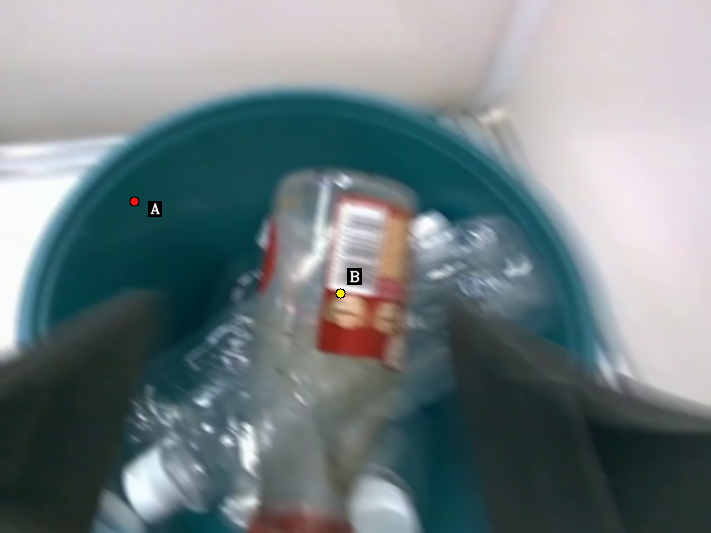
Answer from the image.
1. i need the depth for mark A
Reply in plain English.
Mark A sits 283 mm from the camera.
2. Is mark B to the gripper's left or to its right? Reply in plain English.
Compared with the jaws, mark B is off to the right.
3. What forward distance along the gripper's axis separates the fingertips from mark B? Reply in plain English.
The forward offset of mark B from the gripper's fingertips along the approach axis is 27 mm.
